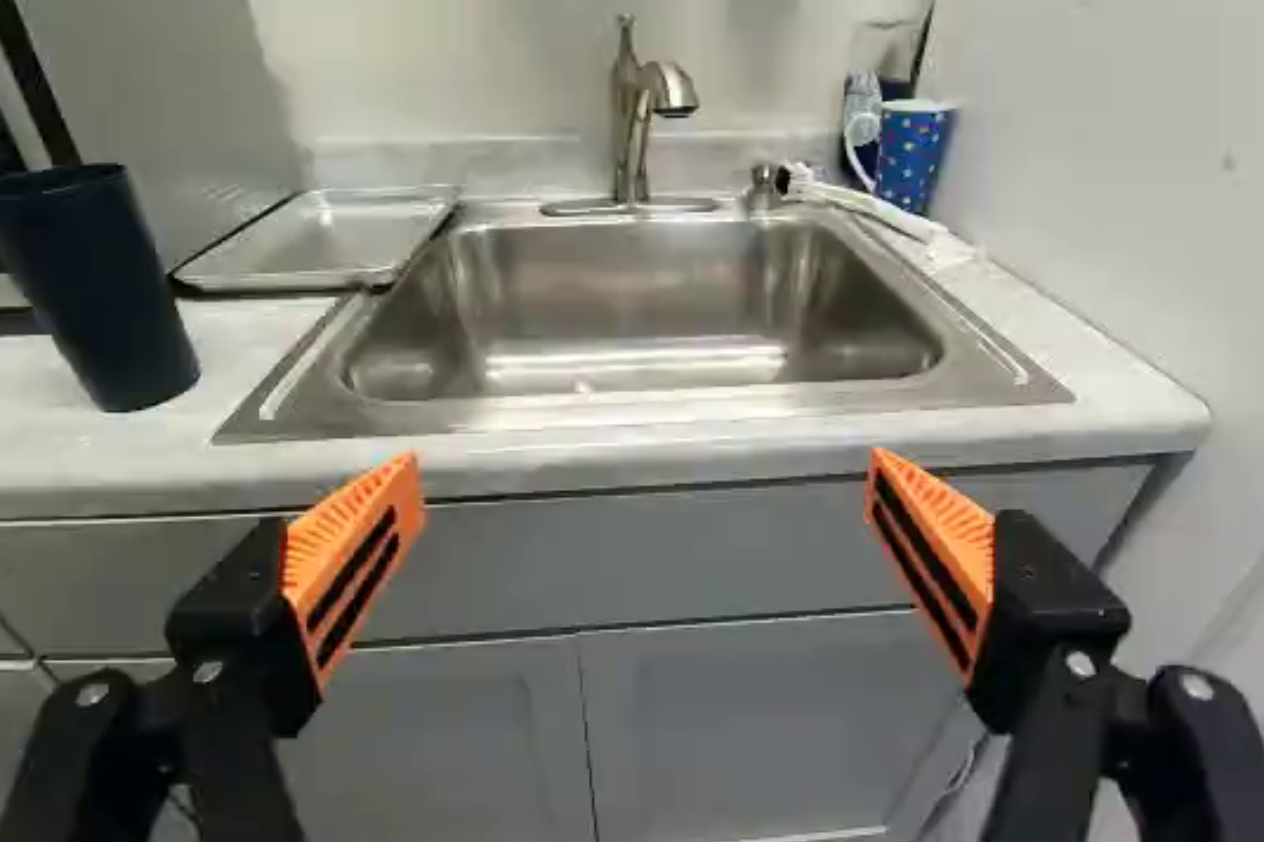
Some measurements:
<question>Can you tell whether the dotted blue container is broader than 36mm?</question>
<answer>Yes.</answer>
<question>Who is nearer to the camera, the faucet at (652, 90) or the dotted blue container?</question>
<answer>Pretty sure it's the faucet.</answer>
<question>Compute the depth of the shallow metal tray in camera coordinates.</question>
<answer>The depth is 728mm.</answer>
